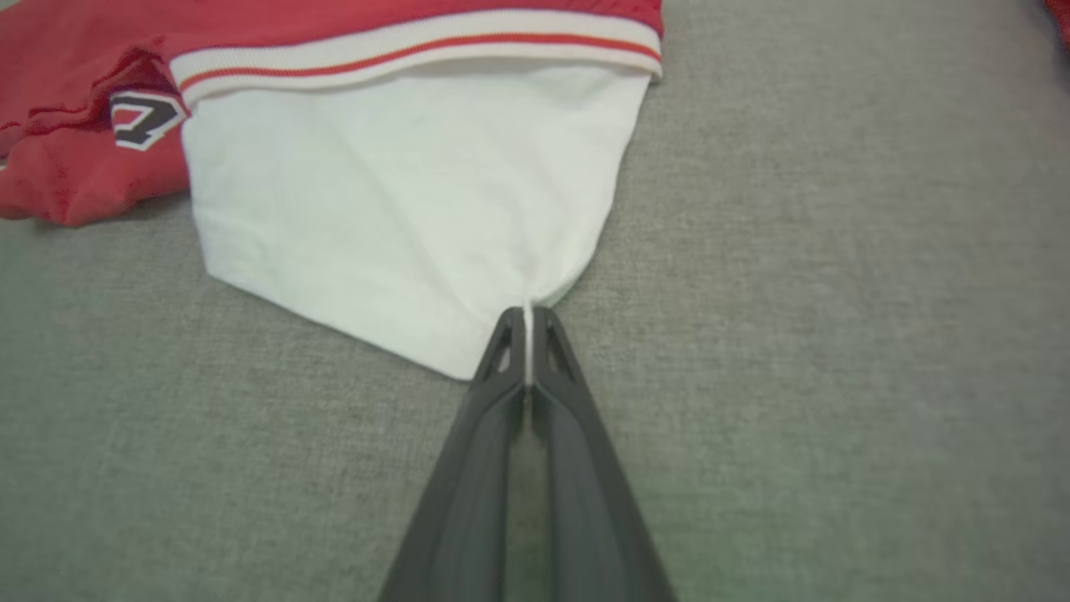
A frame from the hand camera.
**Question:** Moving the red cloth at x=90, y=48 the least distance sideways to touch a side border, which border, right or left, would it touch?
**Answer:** left

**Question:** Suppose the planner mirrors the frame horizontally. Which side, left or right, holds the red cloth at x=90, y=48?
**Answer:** right

